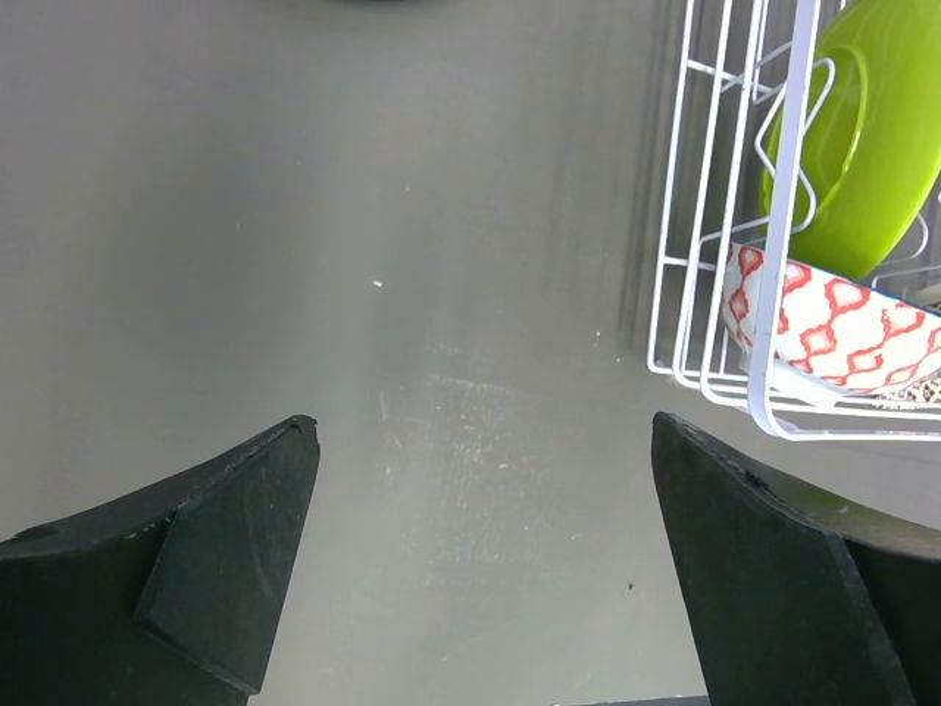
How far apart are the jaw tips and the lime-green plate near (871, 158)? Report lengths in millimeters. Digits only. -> 219
